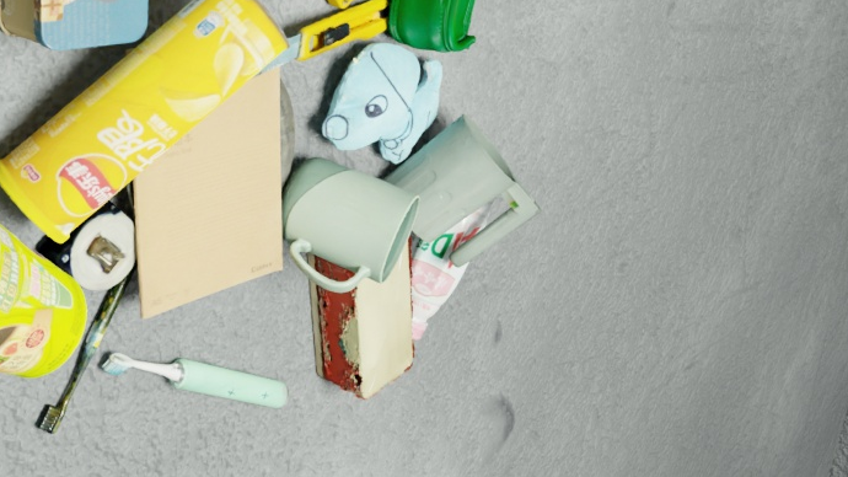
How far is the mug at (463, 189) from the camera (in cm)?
108.8
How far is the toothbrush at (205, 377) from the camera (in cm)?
98.9
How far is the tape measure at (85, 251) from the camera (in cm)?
84.9
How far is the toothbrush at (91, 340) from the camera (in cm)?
89.1
